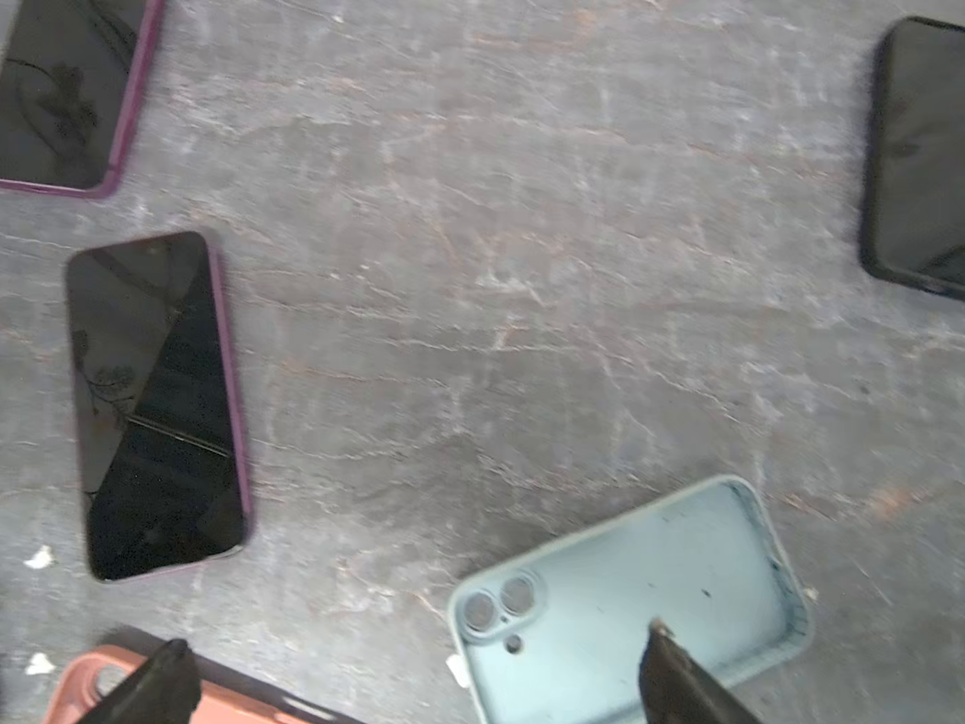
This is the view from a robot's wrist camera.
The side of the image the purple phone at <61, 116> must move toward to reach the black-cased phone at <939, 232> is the right.
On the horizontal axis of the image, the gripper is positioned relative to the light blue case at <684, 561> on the left.
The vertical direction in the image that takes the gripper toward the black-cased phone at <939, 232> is up.
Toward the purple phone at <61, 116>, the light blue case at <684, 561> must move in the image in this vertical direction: up.
